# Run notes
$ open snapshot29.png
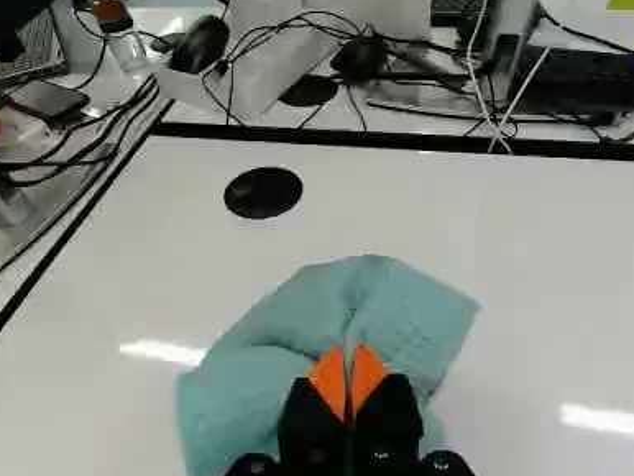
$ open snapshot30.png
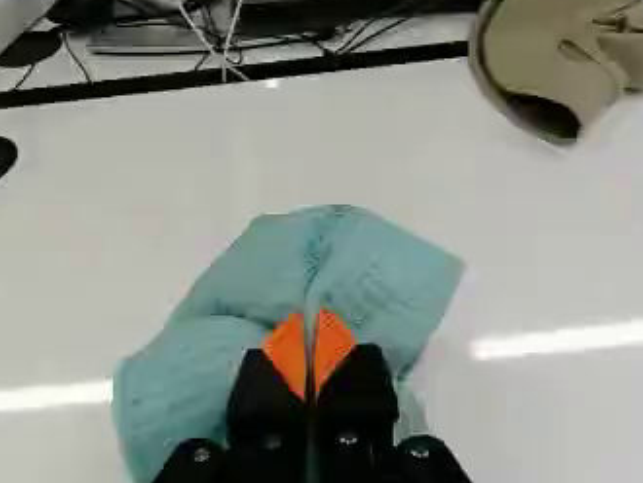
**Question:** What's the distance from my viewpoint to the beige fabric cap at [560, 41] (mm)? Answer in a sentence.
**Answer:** It's 510 mm away.

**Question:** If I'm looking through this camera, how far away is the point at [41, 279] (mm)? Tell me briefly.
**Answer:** About 354 mm from the camera.

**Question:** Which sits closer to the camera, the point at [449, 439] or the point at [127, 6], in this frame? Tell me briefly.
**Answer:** Closer: the point at [449, 439]

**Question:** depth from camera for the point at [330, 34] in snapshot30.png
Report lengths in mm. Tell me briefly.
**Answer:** Somewhere near 568 mm.

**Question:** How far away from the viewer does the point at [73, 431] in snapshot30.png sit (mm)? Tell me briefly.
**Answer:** 279 mm from the camera.

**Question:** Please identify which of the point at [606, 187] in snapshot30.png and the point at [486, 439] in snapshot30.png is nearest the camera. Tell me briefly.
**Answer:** Closer: the point at [486, 439] in snapshot30.png

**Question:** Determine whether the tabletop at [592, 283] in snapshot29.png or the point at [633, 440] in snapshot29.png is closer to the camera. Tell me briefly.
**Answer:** Closer: the point at [633, 440] in snapshot29.png

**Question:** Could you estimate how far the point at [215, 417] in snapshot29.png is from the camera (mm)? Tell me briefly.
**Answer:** Roughly 166 mm.

